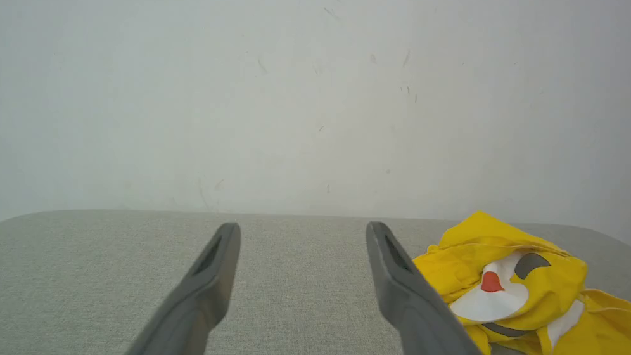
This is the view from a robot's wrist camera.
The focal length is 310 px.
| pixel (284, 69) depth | 56.8 cm |
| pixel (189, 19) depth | 52.4 cm |
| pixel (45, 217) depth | 44.8 cm |
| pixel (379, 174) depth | 66.1 cm |
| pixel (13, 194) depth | 60.0 cm |
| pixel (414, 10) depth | 55.2 cm |
